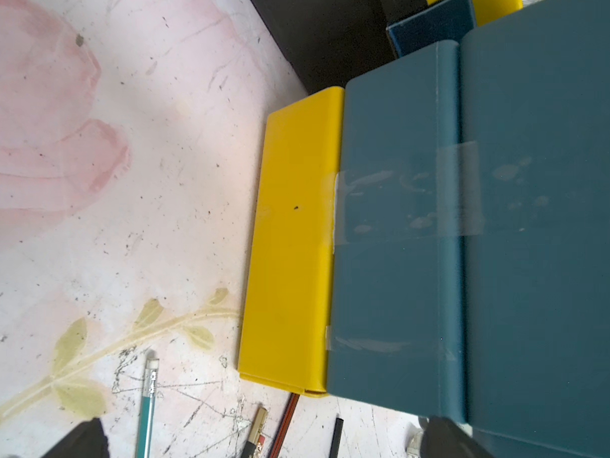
Which one's nearer, the yellow lowest drawer at (289, 272) or the black pencil at (337, 433)?
yellow lowest drawer

Check the length of the yellow lowest drawer at (289, 272). Use m. Leave out the unit.
0.202

I'd like to know the distance between the black pencil at (337, 433) and the yellow lowest drawer at (289, 272). Use m. Leave out the unit.
0.217

